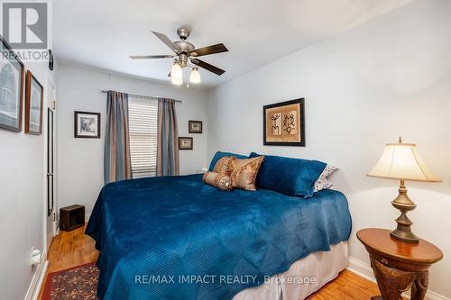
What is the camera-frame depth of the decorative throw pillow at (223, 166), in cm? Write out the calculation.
Edge pixels: (226, 156), (220, 174)
Actual span across the line of sight ≈ 22.9 cm
Apparent span = √((226 - 220)² + (174 - 156)²) = 19 px
Focal length ≈ 210 px
Distance from the camera = focal length · actual span / apparent span = 210 · 22.9 / 19 = 253.1 cm
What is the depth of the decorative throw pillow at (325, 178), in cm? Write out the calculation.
Edge pixels: (326, 164), (318, 191)
Actual span across the line of sight ≈ 31.1 cm
Apparent span = √((326 - 318)² + (191 - 164)²) = 28 px
Distance from the camera = focal length · actual span / apparent span = 210 · 31.1 / 28 = 233.2 cm
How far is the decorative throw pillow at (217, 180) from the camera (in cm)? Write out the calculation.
Edge pixels: (202, 177), (231, 184)
Actual span across the line of sight ≈ 33.6 cm
Apparent span = √((231 - 202)² + (184 - 177)²) = 30 px
Distance from the camera = focal length · actual span / apparent span = 210 · 33.6 / 30 = 235.2 cm
